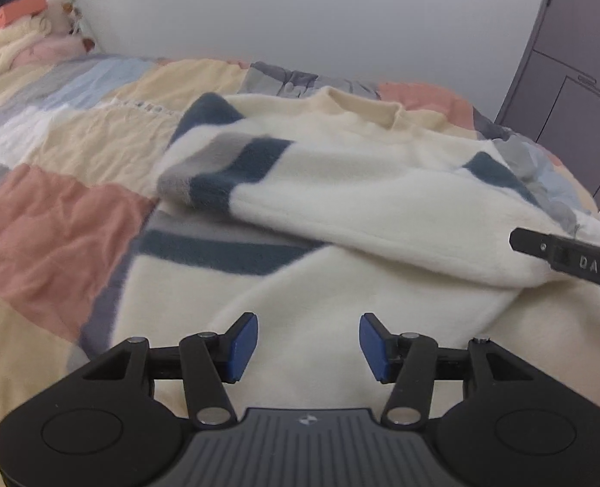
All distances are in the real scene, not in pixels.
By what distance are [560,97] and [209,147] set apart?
1.724 meters

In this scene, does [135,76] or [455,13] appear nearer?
[135,76]

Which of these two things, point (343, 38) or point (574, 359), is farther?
point (343, 38)

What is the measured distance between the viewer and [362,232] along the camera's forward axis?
25.4 cm

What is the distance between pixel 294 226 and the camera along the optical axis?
255mm

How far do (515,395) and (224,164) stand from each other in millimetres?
284

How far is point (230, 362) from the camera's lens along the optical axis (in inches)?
3.84

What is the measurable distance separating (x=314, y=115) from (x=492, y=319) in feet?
1.214

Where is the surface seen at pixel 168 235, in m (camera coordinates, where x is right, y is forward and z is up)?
(-0.107, 0.249, 0.007)

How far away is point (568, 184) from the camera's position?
0.549m

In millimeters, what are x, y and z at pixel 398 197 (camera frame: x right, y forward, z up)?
(89, 285, 42)

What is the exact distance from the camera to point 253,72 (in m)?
0.637

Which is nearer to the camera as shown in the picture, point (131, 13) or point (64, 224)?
point (64, 224)

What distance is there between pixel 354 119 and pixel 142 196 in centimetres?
31.9

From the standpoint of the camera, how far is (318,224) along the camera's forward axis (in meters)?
0.256

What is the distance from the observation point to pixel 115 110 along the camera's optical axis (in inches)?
17.19

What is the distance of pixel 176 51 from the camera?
4.921 ft
